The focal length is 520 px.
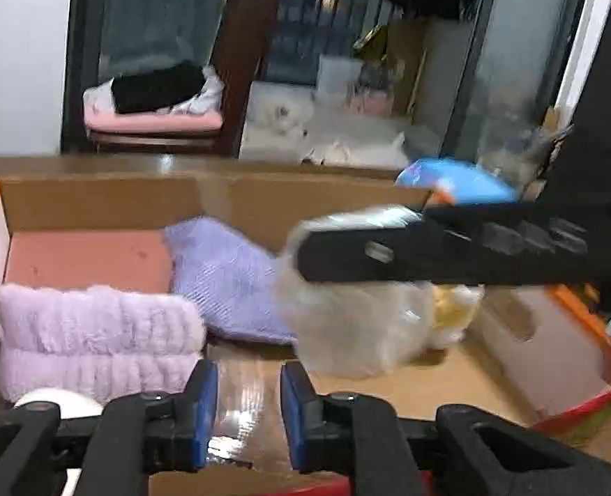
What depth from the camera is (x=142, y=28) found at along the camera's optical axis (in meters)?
1.700

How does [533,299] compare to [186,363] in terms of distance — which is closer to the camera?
[186,363]

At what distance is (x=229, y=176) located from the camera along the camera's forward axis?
13.22 inches

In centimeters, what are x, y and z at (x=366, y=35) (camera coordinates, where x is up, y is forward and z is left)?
(151.1, 350.2, -45.9)

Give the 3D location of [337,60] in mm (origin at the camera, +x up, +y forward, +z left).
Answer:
(1298, 3465, -243)

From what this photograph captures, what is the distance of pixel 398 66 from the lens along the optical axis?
3.531m

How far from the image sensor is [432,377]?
0.308 metres

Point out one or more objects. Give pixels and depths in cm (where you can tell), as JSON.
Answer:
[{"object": "clear crinkly wrapper", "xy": [236, 410]}, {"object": "cardboard box", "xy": [108, 197], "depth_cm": 30.5}]

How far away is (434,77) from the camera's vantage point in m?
3.220

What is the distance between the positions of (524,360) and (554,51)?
8.111 feet

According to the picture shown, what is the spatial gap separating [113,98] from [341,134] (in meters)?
1.678

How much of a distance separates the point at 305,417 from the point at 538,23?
259.8 cm

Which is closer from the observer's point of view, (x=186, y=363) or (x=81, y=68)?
(x=186, y=363)

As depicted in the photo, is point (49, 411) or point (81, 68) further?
point (81, 68)

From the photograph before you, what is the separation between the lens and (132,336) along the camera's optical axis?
0.217 metres

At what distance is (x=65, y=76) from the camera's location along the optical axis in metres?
1.565

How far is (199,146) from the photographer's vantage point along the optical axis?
145.6cm

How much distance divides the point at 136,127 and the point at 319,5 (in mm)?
2297
